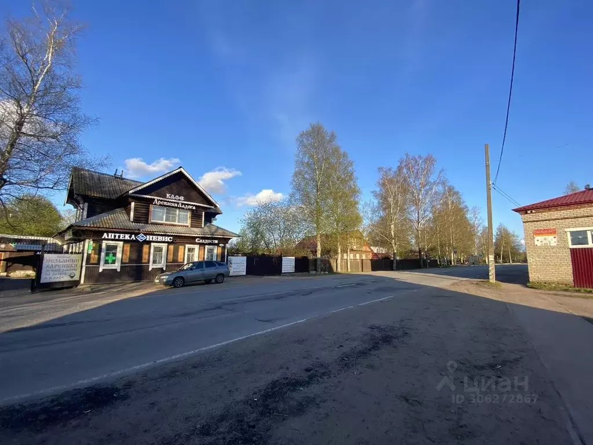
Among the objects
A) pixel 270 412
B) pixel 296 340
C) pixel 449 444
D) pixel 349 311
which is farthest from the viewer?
pixel 349 311

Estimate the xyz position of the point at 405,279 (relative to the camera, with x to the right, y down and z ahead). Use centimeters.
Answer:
(850, 446, 2320)

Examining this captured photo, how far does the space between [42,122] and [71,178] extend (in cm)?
591

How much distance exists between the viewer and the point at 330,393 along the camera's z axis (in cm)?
395

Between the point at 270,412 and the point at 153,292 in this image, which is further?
the point at 153,292

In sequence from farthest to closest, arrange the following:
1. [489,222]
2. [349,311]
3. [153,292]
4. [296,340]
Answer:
[489,222]
[153,292]
[349,311]
[296,340]

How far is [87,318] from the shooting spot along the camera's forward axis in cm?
887

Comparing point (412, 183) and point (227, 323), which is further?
point (412, 183)

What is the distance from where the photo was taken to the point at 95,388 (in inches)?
161

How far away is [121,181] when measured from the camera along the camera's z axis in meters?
26.8

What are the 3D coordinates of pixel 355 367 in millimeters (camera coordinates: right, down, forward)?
(977, 2400, 4926)

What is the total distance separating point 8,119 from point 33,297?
34.6 ft

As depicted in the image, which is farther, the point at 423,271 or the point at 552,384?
the point at 423,271

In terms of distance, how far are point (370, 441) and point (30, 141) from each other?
23445 millimetres

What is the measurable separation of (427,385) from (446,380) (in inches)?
15.3

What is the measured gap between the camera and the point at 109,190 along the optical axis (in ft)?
80.0

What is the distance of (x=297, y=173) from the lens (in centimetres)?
3312

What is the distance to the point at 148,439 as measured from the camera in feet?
9.58

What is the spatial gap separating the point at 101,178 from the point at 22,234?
1372cm

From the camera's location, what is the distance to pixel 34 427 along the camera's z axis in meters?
3.15

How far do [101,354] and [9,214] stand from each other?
799 inches

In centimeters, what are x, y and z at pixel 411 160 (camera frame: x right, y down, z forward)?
(1626, -881, 4194)

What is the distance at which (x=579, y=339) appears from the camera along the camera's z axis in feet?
21.5
